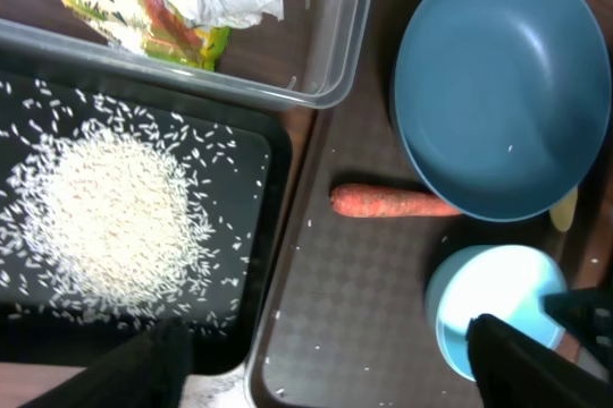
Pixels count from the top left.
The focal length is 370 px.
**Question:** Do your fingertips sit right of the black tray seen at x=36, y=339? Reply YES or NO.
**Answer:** YES

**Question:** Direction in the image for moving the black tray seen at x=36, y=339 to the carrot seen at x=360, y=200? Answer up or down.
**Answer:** Up

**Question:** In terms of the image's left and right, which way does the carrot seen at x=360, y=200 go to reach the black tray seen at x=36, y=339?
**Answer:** Left

